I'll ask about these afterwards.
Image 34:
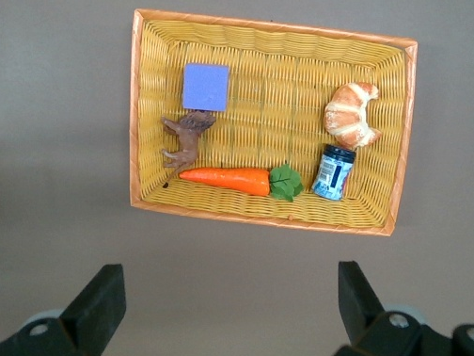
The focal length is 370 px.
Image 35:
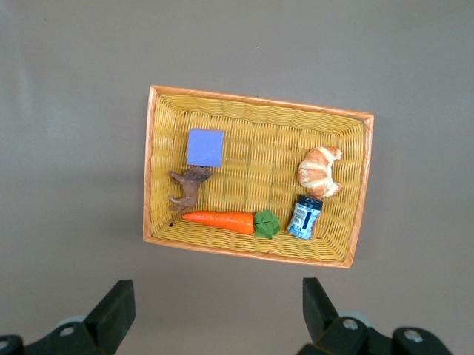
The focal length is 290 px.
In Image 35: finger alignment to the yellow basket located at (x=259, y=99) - 49 millimeters right; 155 millimeters up
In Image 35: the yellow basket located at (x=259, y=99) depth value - 483 millimeters
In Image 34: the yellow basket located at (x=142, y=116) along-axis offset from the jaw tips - 361 millimeters
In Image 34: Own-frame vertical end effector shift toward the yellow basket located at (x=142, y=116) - up
